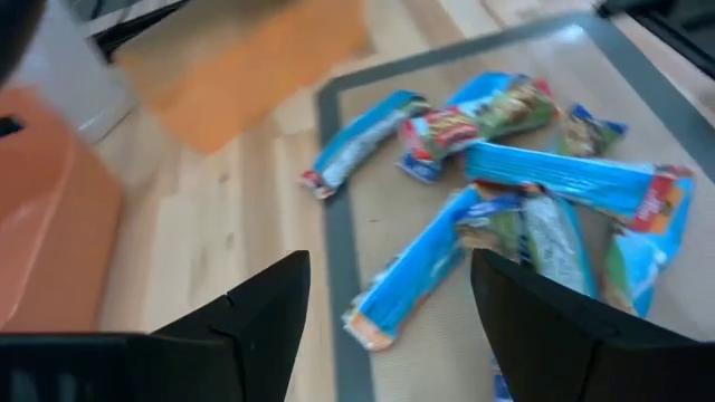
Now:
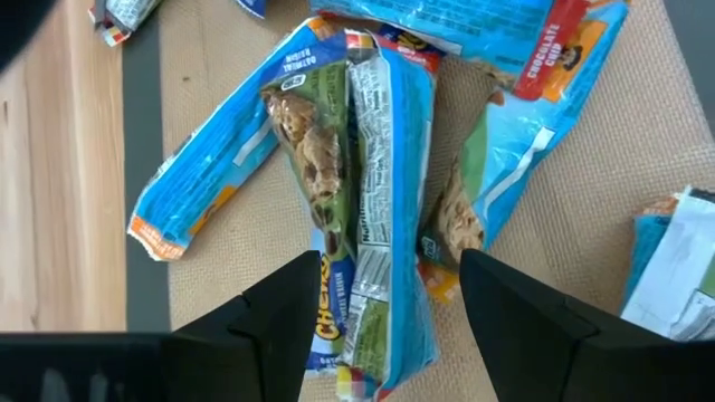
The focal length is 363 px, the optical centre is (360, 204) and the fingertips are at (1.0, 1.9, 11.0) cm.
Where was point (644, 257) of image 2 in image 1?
out of view
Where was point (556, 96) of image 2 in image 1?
[662, 231]
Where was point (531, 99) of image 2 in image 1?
[644, 233]
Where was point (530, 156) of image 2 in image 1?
[655, 268]
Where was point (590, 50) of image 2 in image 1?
[677, 205]
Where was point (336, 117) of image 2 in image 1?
[513, 242]
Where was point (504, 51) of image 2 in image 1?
[620, 204]
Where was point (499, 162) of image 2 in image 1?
[635, 271]
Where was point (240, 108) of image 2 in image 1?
[435, 239]
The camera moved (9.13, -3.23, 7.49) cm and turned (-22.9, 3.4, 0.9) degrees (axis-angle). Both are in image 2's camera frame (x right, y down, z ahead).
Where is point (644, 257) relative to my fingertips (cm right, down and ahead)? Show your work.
In image 1: out of view, so can't triangulate
Estimated depth ≈ 12.9 cm
Right of the camera = (x − centre x) × depth ÷ focal length = (644 − 360) × 12.9 ÷ 363 = 10.1 cm
Down from the camera = (y − centre y) × depth ÷ focal length = (257 − 204) × 12.9 ÷ 363 = 1.9 cm
From the fingertips = (right, down, depth) − fingertips = (10.1, 1.9, 12.9) − (1.0, 1.9, 11.0) = (9.1, 0.0, 1.9) cm
Is that point where the fingertips would close? no
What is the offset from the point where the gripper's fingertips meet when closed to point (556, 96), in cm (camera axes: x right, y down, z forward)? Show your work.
In image 1: (662, 231)
Lens distortion: small
Corrected for the turn = (662, 231) rotated by (22.9, -3.4, -0.9) degrees = (641, 79)
Parallax in x = 641 − 556 = 85 px
Pixels from centre = 641 − 360 = 281 px
Depth = (focal length × move right − pixels from centre × move ahead) ÷ parallax = (363 × 9.13 − 281 × 7.49) ÷ 85 = (3314.19 − 2104.69) ÷ 85 = 1209.5 ÷ 85 = 14.2 cm
Right of the camera ≈ 7.8 cm
Down from the camera ≈ -4.3 cm
From the fingertips = (right, down, depth) − fingertips = (7.8, -4.3, 14.2) − (1.0, 1.9, 11.0) = (6.8, -6.2, 3.2) cm
Is that point where the fingertips would close? no
